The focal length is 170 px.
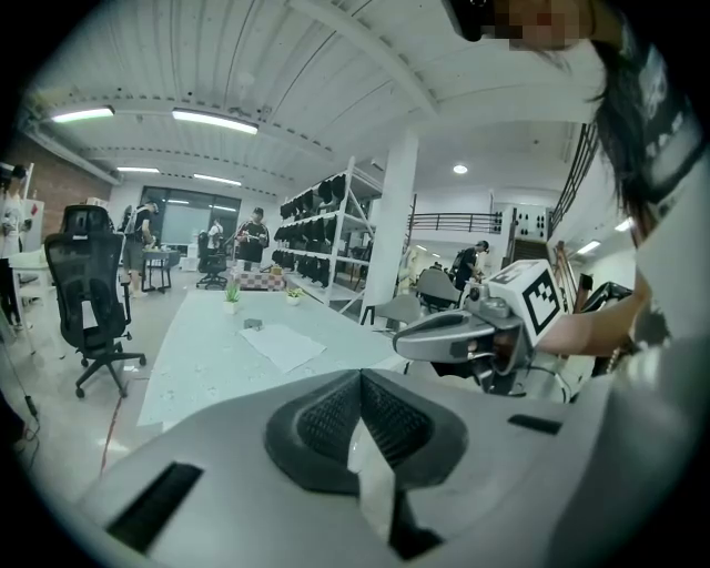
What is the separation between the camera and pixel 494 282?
0.561 ft

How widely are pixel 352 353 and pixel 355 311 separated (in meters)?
1.896

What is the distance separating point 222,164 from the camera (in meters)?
2.932

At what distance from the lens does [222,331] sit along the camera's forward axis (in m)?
0.401

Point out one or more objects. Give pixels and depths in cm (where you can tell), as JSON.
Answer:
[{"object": "black office chair", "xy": [98, 292]}, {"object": "paper", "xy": [282, 344], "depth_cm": 42.1}]

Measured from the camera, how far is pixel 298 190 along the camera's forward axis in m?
4.456

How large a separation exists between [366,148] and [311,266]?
2.024 metres

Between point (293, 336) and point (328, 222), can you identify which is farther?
point (328, 222)

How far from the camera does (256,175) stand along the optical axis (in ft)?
12.065

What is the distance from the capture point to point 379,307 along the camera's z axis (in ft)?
5.352

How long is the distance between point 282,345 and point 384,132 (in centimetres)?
276.1

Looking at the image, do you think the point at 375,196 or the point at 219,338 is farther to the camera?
the point at 375,196

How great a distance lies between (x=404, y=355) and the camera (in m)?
0.169

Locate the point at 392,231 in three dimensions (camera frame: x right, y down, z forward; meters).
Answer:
(0.374, -0.567, 1.695)

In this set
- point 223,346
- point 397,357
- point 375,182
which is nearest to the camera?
point 223,346

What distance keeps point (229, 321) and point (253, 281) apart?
1784 mm

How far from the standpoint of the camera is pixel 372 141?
201.8 cm

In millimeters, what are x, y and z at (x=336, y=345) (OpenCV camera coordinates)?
(-59, 180, 474)
